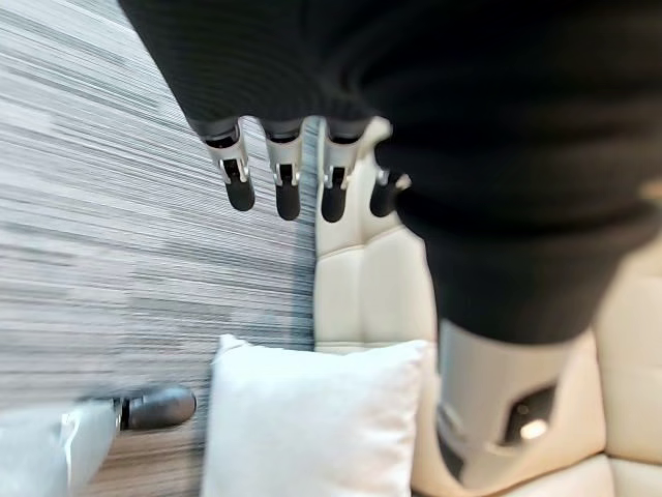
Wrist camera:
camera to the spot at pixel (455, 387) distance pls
I'd estimate 9.0 centimeters.
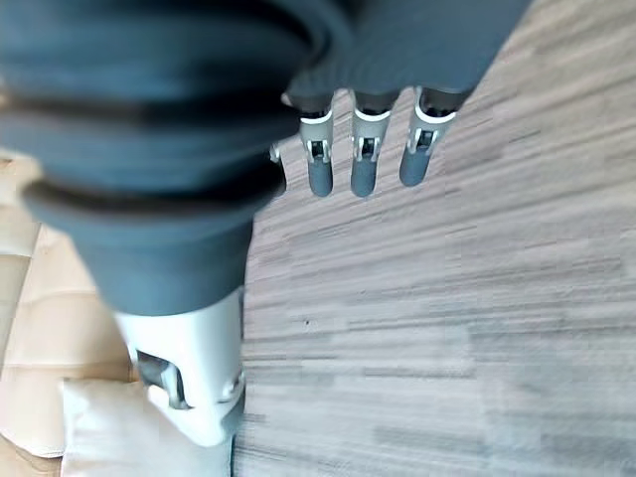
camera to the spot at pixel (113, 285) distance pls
I'd estimate 8.7 centimeters.
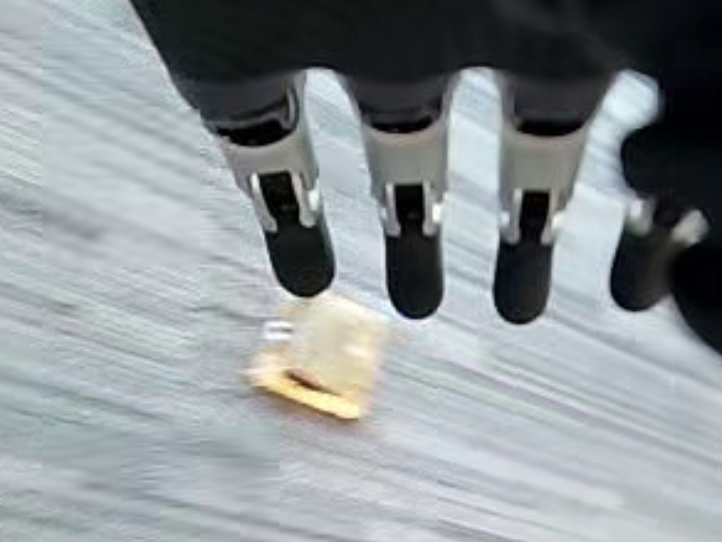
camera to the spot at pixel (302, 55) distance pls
I'd estimate 11.1 centimeters.
